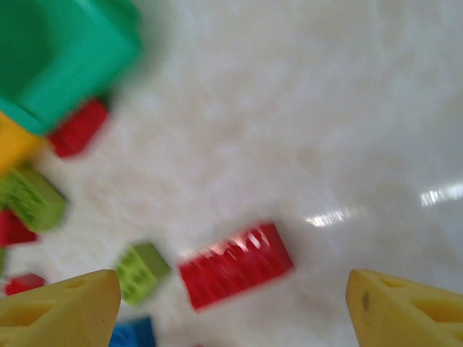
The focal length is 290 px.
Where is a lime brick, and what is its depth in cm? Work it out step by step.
Position in the image: (141, 269)
Edge pixels: (121, 257), (156, 288)
Apparent span = √((156 − 121)² + (288 − 257)²) = 47 px
True span ≈ 3.3 cm
Depth = focal length × true span / apparent span = 290 × 3.3 / 47 = 20.4 cm
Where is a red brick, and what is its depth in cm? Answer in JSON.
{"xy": [235, 264], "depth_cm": 15.9}
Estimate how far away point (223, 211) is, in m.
0.187
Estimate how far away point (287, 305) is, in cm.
16.4
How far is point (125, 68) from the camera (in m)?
0.208
